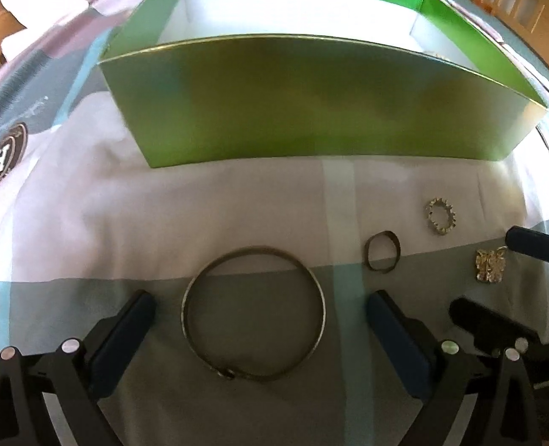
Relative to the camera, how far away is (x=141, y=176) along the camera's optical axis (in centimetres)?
12.6

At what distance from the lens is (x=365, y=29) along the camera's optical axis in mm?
222

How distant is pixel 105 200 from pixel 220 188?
2.54 inches

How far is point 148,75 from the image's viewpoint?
7.7 cm

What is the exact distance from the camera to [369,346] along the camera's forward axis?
0.103m

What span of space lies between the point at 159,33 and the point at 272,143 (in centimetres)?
11.4

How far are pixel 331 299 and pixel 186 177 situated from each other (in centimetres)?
9.3

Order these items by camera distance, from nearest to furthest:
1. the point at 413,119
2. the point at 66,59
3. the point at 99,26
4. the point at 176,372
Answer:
1. the point at 176,372
2. the point at 413,119
3. the point at 66,59
4. the point at 99,26

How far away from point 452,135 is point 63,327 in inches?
9.53

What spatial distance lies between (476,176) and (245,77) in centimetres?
17.1

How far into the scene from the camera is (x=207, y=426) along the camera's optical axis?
3.28 inches

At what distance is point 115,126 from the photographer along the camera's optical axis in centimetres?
13.9

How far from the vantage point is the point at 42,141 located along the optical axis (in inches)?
5.30

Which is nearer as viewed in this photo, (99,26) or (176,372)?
(176,372)

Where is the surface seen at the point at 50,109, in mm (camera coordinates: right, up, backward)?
(-196, 101, -149)

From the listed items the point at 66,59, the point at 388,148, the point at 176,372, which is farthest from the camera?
the point at 66,59

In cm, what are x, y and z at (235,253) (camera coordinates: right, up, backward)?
(-1.7, -1.4, -11.5)

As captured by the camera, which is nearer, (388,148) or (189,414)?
(189,414)

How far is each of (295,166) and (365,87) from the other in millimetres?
55

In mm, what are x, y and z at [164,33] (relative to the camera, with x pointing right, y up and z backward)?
(-75, 134, -136)

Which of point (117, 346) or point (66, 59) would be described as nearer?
point (117, 346)

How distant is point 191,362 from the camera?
0.310ft

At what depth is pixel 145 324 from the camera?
0.092 metres
